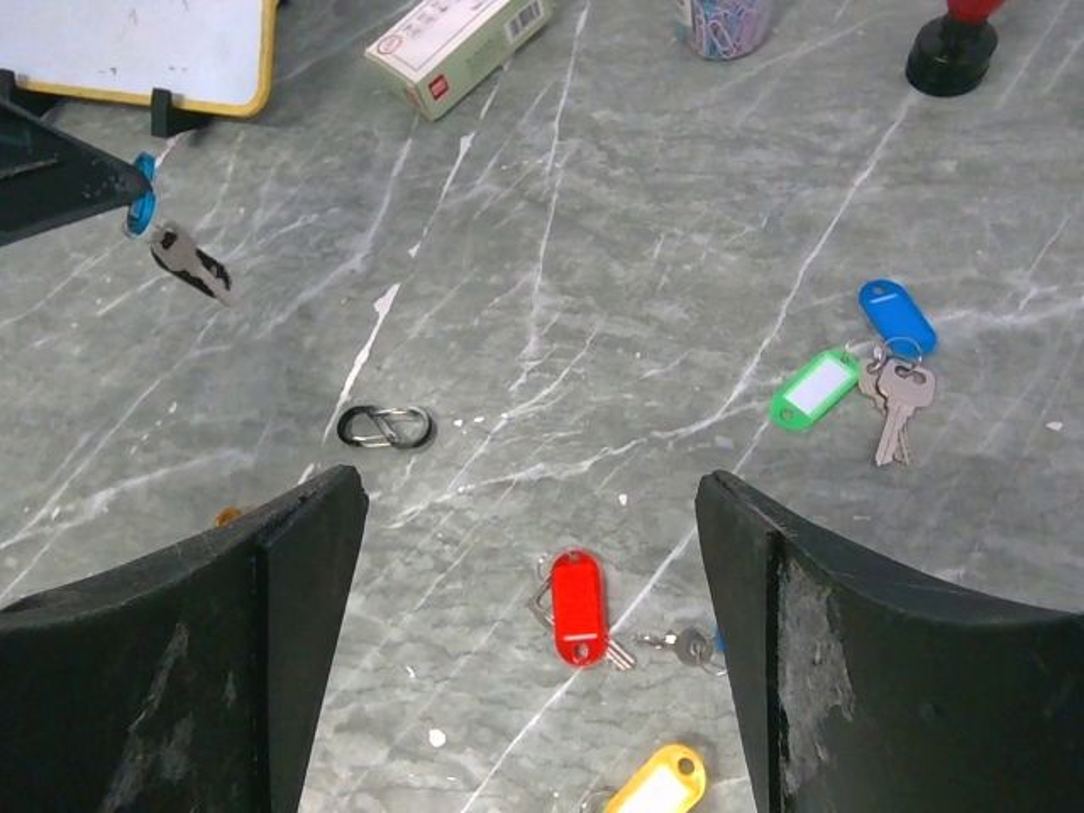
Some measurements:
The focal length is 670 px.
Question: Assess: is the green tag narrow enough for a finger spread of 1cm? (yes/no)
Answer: no

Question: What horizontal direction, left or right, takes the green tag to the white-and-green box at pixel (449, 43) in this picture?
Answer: left

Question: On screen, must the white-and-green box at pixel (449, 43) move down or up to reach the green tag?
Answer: down

